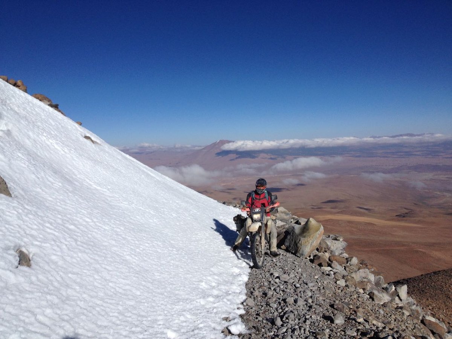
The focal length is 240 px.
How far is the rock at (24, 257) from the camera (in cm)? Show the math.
Edge pixels: (20, 248), (23, 266)
True span ≈ 26.5 cm
Apparent span = √((23 − 20)² + (266 − 248)²) = 18 px
Distance from the camera = focal length × true span / apparent span = 240 × 26.5 / 18 = 353.3 cm
